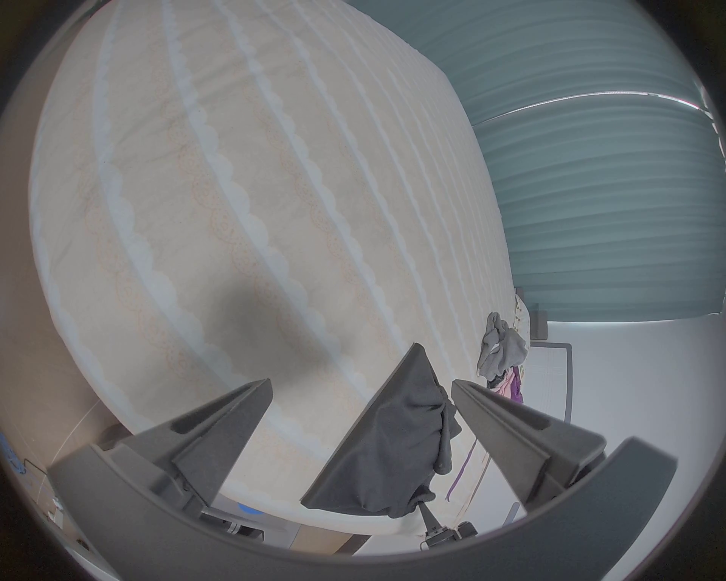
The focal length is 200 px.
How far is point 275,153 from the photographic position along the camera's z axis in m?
0.139

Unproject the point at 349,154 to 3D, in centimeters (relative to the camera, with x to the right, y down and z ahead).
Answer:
(-1.5, -15.6, 19.6)

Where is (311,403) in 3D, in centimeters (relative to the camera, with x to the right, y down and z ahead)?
(-4.4, 9.9, 15.5)

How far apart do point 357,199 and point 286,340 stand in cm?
16.0

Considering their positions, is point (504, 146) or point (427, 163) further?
point (504, 146)

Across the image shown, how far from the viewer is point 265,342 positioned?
0.134m

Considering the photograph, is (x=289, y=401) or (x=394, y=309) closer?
(x=289, y=401)

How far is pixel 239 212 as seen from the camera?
0.122 metres

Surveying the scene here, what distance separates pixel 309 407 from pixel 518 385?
81.1 centimetres

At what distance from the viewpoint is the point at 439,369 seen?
319 mm

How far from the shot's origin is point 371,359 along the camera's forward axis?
207mm

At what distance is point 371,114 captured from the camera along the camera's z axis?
222 mm

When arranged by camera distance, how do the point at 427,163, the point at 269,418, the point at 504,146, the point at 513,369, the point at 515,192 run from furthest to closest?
the point at 515,192 > the point at 504,146 > the point at 513,369 > the point at 427,163 > the point at 269,418

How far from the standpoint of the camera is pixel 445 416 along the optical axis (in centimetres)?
30.2

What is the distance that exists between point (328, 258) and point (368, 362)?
116 millimetres

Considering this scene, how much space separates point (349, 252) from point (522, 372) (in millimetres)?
1173

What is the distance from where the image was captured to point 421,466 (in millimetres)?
254

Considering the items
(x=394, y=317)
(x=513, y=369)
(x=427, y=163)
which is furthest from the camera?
(x=513, y=369)

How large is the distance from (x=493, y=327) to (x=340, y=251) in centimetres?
59.5

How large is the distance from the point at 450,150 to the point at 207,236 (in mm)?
589

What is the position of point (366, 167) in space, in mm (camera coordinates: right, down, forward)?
(5, -148, 213)

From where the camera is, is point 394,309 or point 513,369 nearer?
point 394,309

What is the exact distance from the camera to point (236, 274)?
0.122 meters
